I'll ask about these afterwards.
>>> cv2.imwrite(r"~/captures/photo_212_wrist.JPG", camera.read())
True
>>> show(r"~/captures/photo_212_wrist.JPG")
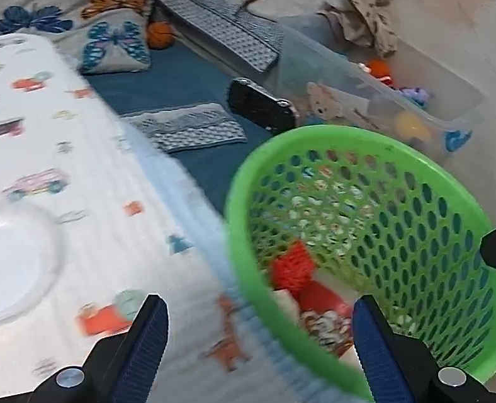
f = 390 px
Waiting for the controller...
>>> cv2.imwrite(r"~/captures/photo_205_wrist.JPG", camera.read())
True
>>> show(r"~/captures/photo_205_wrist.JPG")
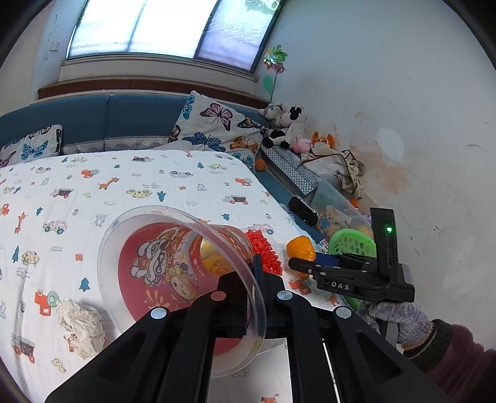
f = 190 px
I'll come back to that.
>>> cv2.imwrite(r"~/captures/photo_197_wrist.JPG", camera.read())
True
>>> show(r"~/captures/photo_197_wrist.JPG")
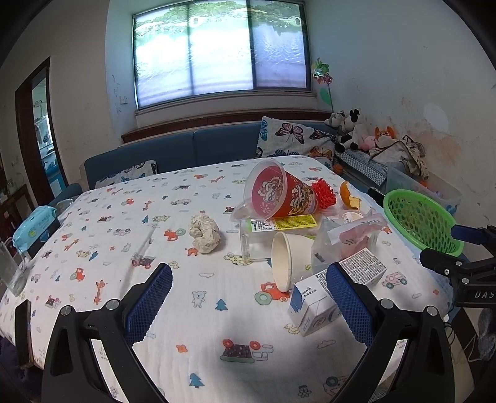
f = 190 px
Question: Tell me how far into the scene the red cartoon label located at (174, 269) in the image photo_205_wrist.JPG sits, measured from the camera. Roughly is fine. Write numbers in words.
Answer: one hundred thirty-four millimetres

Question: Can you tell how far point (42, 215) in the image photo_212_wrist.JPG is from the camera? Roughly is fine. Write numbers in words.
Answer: two hundred forty-one millimetres

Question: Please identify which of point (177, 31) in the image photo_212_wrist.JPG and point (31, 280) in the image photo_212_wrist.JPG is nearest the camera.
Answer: point (31, 280) in the image photo_212_wrist.JPG

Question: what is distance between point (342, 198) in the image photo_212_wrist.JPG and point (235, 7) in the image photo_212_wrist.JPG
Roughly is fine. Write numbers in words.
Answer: seven hundred seventy-four millimetres

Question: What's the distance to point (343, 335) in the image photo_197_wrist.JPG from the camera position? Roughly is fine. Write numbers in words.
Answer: one hundred sixty-four millimetres

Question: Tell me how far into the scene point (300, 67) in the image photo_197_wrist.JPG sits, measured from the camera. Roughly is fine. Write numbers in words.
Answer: one thousand seven hundred eight millimetres

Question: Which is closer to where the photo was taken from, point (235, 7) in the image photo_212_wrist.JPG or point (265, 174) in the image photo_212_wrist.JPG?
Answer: point (265, 174) in the image photo_212_wrist.JPG

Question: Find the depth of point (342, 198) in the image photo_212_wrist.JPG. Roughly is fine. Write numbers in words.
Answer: four hundred twenty-two millimetres

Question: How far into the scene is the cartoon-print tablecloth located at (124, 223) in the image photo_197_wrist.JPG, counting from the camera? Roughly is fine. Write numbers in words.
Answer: three hundred ninety-four millimetres

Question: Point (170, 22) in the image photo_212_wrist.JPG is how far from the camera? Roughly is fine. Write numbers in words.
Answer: one thousand one hundred forty-eight millimetres

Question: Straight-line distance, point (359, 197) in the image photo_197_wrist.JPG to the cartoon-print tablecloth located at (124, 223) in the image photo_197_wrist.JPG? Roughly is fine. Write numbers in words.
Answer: five hundred seventy-eight millimetres

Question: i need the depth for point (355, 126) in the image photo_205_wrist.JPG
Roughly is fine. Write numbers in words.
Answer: nine hundred forty-nine millimetres

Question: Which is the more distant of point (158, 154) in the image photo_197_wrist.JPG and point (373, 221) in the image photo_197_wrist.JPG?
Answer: point (158, 154) in the image photo_197_wrist.JPG

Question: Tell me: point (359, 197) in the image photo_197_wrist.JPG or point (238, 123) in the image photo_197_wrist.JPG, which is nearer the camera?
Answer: point (359, 197) in the image photo_197_wrist.JPG

